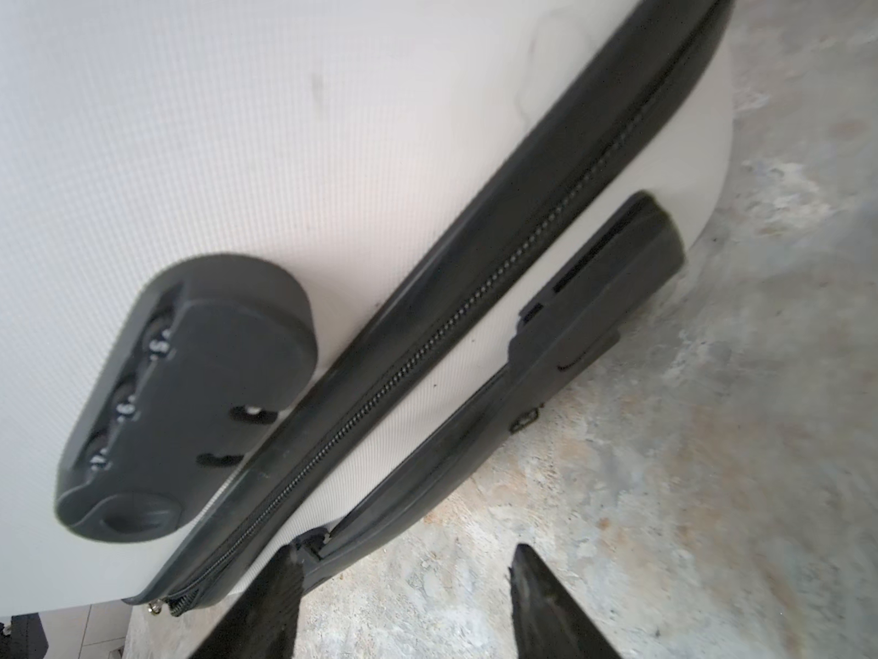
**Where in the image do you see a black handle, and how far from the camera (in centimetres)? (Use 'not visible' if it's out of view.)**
(543, 364), 10.9 cm

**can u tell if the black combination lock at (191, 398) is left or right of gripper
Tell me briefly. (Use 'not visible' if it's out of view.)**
From what I can see, left.

